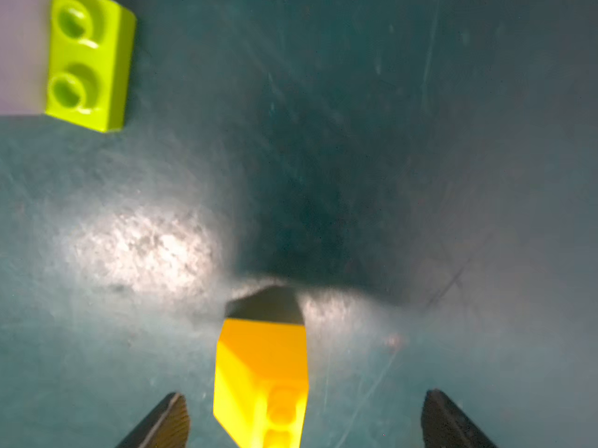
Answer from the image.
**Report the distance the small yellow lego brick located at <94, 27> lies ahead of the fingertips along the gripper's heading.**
3.2 cm

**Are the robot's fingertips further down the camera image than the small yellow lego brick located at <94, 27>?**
Yes

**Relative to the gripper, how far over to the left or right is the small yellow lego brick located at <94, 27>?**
Left: 5.4 cm

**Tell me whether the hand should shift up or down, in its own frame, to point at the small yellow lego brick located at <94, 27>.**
Up

